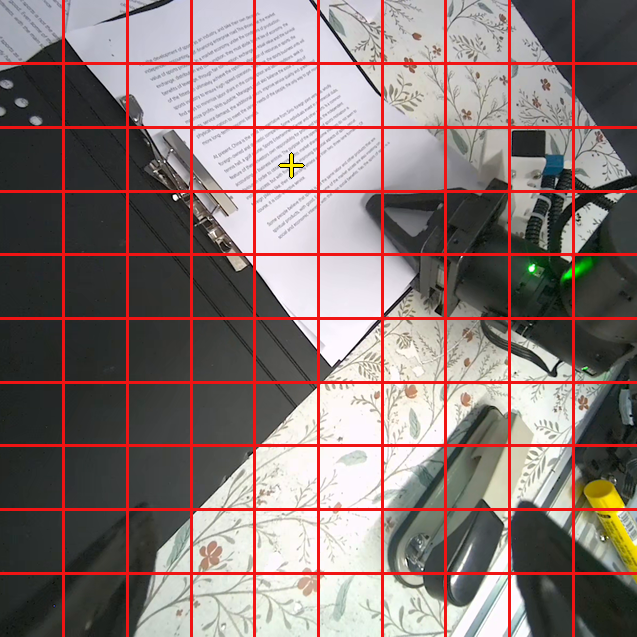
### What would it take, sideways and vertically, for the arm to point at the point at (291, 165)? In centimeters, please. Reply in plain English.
Needs 3.1 centimeters to the left and 6.0 centimeters up to point at the point at (291, 165).

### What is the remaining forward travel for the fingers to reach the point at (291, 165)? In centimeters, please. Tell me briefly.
Roughly 27.2 centimeters.

